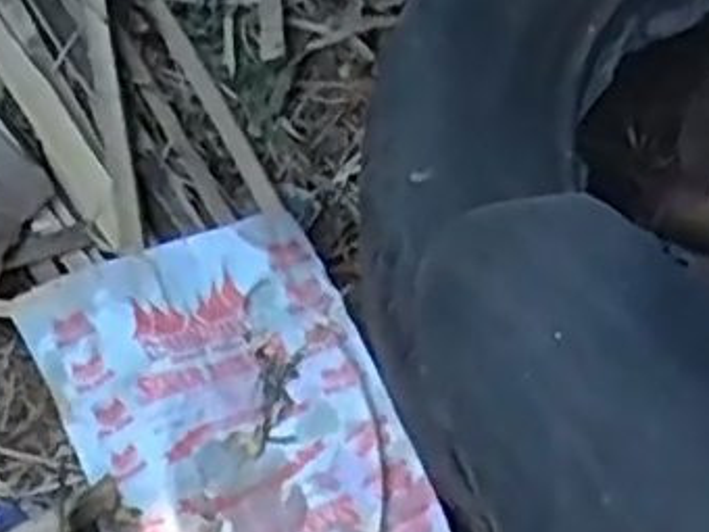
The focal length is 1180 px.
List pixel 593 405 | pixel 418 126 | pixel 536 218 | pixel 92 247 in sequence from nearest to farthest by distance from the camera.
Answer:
1. pixel 593 405
2. pixel 536 218
3. pixel 418 126
4. pixel 92 247

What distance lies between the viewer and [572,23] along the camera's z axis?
72.6cm

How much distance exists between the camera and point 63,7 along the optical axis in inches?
35.28

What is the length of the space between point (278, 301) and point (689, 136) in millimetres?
343

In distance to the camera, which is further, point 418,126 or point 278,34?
point 278,34

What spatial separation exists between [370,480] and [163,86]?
34.4 centimetres

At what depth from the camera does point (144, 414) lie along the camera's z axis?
0.751 metres

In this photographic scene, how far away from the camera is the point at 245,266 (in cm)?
80.7

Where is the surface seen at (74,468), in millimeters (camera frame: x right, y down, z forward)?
(-185, 133, 767)

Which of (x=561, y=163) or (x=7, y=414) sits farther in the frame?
(x=7, y=414)

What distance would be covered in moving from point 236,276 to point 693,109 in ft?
1.211

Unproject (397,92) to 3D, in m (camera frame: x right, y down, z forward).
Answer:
(0.025, -0.102, 0.691)

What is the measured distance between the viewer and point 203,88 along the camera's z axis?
88.4 cm

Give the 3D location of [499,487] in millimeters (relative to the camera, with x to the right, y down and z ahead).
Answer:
(56, 86, 466)

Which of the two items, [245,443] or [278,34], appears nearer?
[245,443]

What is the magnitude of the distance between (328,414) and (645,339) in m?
0.334

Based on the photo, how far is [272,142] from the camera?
87.5cm

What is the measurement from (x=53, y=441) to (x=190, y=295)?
134 mm

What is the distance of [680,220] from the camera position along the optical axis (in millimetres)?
851

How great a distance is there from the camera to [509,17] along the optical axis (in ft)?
2.341

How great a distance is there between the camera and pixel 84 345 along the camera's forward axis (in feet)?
2.520

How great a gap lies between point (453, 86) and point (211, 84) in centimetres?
25.6

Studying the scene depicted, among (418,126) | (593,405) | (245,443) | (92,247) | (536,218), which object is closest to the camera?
(593,405)
